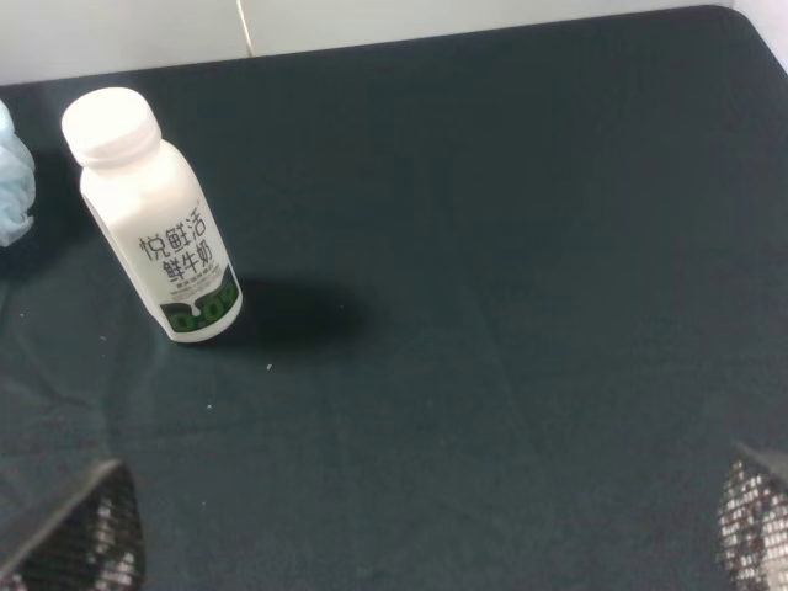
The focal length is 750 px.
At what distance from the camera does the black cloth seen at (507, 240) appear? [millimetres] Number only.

498

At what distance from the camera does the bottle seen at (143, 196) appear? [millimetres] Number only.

365

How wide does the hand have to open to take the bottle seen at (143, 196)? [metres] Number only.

0.053

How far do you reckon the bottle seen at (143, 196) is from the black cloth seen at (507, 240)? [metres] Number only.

0.237

